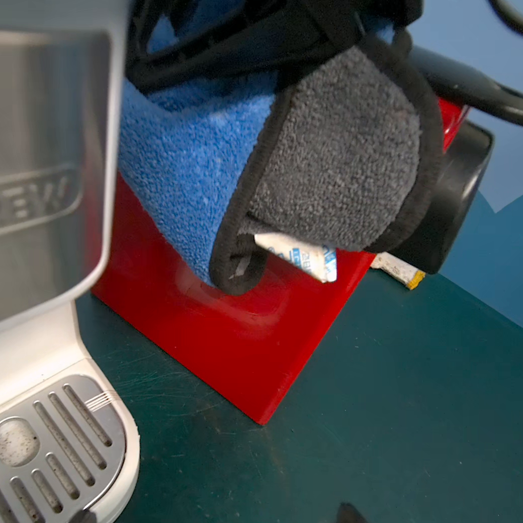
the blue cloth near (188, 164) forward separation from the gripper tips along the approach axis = 6.8 centimeters
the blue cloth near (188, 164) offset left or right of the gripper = left 1.1 centimeters
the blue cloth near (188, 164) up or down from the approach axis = up
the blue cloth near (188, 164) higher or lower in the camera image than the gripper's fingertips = higher
